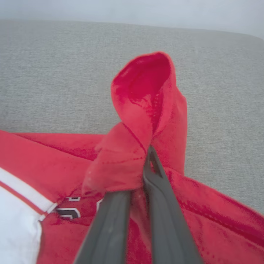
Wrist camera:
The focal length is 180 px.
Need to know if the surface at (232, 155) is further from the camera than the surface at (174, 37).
No.
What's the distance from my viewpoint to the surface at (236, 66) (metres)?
0.310 metres.
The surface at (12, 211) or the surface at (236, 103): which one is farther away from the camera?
The surface at (236, 103).
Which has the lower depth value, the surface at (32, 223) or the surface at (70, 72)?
The surface at (32, 223).
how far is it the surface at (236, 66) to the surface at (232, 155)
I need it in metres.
0.180 metres.
